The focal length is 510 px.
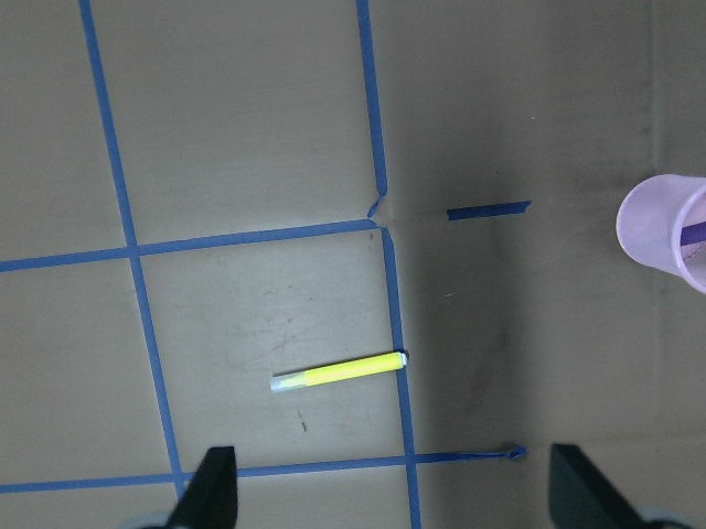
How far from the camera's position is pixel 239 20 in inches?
17.34

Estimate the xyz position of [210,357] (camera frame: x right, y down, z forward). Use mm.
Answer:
(-145, 92, 501)

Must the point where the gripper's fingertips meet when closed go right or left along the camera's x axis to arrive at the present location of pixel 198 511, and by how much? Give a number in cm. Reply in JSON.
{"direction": "left", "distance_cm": 4.7}

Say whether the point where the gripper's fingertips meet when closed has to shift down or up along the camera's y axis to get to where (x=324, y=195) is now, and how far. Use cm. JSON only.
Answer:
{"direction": "up", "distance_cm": 12.1}

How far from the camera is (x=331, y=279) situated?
0.48 metres

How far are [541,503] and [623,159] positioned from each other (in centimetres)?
34.2

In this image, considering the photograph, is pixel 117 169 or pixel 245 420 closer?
pixel 117 169

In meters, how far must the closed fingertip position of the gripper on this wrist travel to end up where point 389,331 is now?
0.33

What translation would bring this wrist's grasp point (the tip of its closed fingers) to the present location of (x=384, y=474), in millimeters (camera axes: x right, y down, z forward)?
(15, 154, 355)

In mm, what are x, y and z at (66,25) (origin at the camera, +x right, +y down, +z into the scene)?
(-257, -211, 448)

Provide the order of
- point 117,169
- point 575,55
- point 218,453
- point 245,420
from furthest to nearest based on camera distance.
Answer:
point 245,420, point 117,169, point 575,55, point 218,453

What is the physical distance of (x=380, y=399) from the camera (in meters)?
0.50

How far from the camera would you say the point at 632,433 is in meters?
0.49

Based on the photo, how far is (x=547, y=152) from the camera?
1.469ft

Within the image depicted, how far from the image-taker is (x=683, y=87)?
1.417ft

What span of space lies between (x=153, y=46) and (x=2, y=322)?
0.31 meters

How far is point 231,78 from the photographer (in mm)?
450

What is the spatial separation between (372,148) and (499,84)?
12.1 cm

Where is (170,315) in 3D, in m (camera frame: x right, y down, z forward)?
(-0.182, 0.050, 0.495)

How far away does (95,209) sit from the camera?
18.85 inches

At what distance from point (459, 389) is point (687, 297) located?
22.5cm

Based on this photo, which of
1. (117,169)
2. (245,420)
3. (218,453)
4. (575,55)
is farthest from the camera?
(245,420)

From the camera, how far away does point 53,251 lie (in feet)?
1.60

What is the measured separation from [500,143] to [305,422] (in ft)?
1.06

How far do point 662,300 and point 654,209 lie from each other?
11.6cm

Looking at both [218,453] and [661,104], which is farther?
[661,104]

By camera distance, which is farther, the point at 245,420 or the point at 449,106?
the point at 245,420
